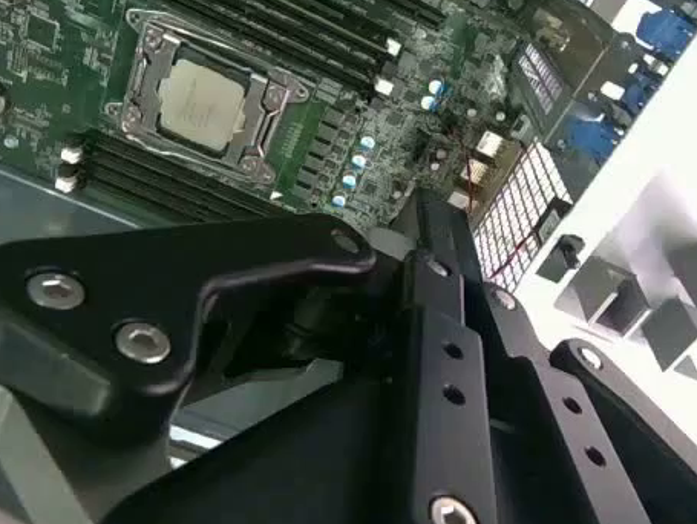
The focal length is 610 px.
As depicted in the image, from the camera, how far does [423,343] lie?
0.093 meters

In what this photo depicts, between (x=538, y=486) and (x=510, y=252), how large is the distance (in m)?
0.192

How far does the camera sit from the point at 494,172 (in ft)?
1.091

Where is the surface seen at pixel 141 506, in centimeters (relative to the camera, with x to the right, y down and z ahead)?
(-2.0, 2.4, 6.1)

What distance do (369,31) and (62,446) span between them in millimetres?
286

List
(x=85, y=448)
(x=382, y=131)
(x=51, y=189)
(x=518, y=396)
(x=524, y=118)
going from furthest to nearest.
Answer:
(x=51, y=189) → (x=382, y=131) → (x=524, y=118) → (x=518, y=396) → (x=85, y=448)

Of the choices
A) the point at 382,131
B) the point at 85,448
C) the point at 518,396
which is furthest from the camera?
the point at 382,131

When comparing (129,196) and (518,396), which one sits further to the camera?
(129,196)

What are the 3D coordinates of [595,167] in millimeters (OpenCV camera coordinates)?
(85, -33, 204)

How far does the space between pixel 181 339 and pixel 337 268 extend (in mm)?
37

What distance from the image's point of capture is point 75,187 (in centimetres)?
37.2

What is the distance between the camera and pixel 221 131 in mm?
348

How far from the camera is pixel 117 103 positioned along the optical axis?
0.352 meters

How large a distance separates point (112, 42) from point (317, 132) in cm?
11.9

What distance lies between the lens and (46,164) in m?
0.378

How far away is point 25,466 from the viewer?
74 millimetres

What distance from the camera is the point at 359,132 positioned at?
1.140 ft

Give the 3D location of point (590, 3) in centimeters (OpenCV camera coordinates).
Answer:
(12.3, -13.2, 29.9)

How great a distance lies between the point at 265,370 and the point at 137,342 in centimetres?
3.9

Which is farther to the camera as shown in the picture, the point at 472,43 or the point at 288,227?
the point at 472,43

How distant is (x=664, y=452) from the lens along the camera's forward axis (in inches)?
3.89

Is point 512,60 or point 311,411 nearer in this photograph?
point 311,411

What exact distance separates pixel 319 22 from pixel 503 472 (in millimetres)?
281
